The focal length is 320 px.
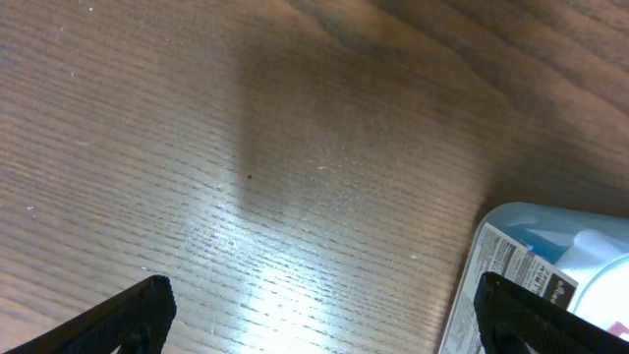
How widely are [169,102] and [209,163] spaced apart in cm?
3.2

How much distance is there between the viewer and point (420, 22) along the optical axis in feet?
0.457

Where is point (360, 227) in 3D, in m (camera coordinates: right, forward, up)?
(0.022, 0.157, -0.025)

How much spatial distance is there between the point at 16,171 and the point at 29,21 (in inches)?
2.67

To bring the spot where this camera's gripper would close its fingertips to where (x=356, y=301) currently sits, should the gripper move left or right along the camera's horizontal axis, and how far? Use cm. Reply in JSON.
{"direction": "right", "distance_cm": 2.2}

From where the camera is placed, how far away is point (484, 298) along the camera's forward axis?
0.090 metres

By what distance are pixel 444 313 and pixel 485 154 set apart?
0.280 feet

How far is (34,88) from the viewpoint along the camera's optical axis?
0.141m

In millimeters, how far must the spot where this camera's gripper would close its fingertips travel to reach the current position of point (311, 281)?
70

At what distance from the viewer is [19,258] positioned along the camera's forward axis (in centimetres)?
15.6

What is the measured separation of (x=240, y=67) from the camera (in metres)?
0.141

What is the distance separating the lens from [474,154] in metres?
0.152

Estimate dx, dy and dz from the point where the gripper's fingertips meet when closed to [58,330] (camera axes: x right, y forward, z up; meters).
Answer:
(-0.050, -0.033, 0.003)

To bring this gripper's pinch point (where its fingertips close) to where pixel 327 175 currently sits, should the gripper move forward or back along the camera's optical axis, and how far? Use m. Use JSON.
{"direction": "forward", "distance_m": 0.057}

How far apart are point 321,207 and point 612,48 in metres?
0.151

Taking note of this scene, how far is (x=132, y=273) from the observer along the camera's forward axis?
0.523ft

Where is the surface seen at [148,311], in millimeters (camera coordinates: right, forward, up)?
(-44, 83, -35)

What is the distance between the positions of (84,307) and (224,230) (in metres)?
0.085

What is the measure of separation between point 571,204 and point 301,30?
6.15 inches

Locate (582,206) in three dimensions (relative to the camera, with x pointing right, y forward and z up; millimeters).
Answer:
(133, 158, -14)

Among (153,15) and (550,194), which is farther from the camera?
(550,194)

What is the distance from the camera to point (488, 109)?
0.484ft

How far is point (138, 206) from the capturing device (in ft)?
0.501
